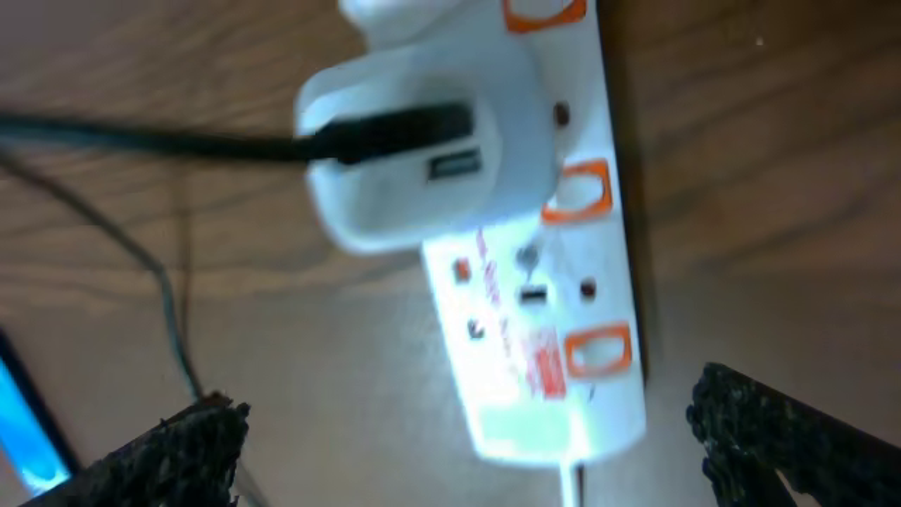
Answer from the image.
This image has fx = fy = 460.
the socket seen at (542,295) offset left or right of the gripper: Right 3.1 centimetres
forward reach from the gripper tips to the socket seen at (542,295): 5.7 centimetres
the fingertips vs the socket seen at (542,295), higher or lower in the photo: Lower
